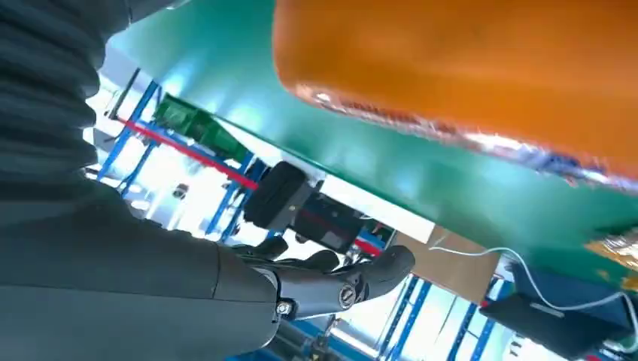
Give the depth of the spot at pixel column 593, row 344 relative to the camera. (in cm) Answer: 45.8 cm
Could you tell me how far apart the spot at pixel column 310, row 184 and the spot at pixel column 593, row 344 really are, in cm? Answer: 73.6 cm
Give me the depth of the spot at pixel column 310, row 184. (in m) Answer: 1.021 m
